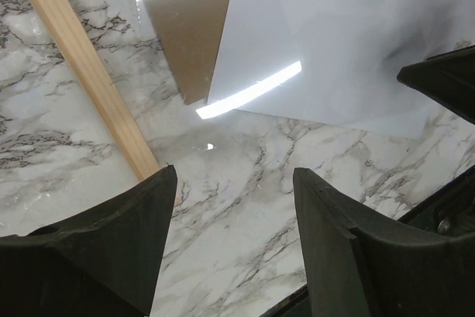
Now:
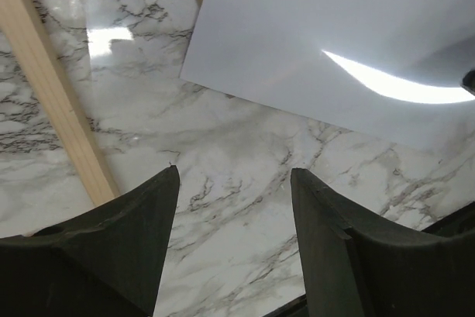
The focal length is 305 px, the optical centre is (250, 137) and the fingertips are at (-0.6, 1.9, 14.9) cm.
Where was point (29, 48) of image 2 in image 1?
out of view
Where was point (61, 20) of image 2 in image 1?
[23, 37]
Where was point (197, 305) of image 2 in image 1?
[187, 315]
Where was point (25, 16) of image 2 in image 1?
out of view
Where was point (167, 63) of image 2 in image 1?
[134, 72]
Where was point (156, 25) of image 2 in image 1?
[120, 37]
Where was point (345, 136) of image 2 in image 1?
[315, 131]
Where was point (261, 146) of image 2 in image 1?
[234, 147]
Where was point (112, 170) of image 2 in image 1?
[87, 182]
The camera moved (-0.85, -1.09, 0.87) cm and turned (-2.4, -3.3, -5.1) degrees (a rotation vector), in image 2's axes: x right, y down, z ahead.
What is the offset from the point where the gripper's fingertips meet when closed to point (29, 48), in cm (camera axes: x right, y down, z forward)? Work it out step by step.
Match in image 1: out of view, so can't triangulate
Estimated depth ≈ 17.1 cm
Right of the camera ≈ -12.6 cm
Down from the camera ≈ -5.1 cm
Offset = (right, down, depth) - fingertips = (-12.6, -5.1, 17.1) - (-0.6, 1.9, 14.9) = (-12.0, -7.0, 2.2) cm
Between the fingers? no
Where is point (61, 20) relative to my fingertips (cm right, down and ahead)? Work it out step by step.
Match in image 1: (23, 37)
Lens distortion: small
With the camera's turn undone = (23, 37) rotated by (2.4, 3.3, 5.1) degrees = (56, 8)
Disparity in y = 8 - 20 = -12 px
Pixels from centre = 8 - 137 = -129 px
Depth = (focal length · move down - pixels from centre · move ahead) / disparity = (305 · (-1.09) - (-129) · 0.87) / (-12) = (-332.45 - (-112.23)) / (-12) = -220.22 / (-12) = 18.4 cm
Right of the camera ≈ -11.6 cm
Down from the camera ≈ -7.2 cm
Offset = (right, down, depth) - fingertips = (-11.6, -7.2, 18.4) - (-0.6, 1.9, 14.9) = (-11.0, -9.1, 3.5) cm
Between the fingers? no
